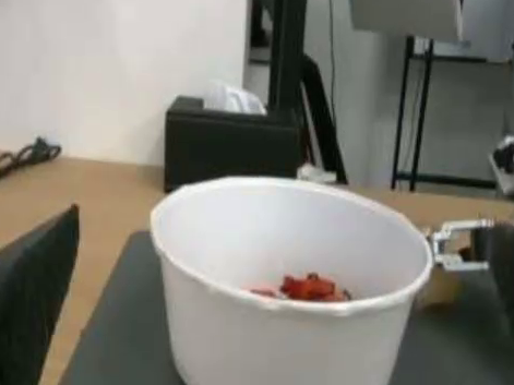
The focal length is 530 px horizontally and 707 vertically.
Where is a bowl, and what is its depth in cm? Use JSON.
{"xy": [290, 304], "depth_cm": 33.8}
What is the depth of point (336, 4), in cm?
285.4
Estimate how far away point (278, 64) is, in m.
1.021
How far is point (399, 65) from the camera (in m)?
2.917
